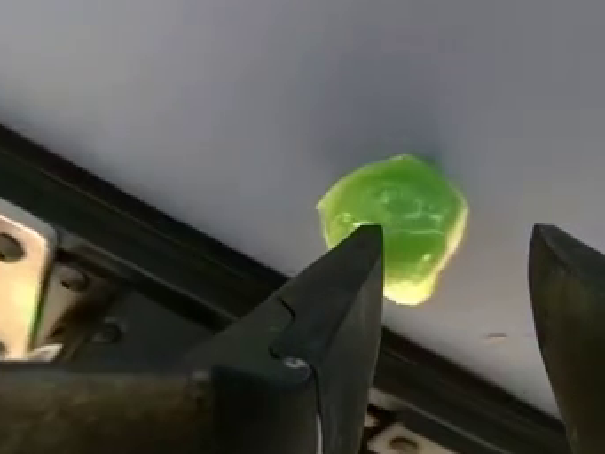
fingertip aim correction toward the green vegetable:
0.8 cm to the left; 0.3 cm up
fingertip approach offset of the green vegetable:
1.9 cm
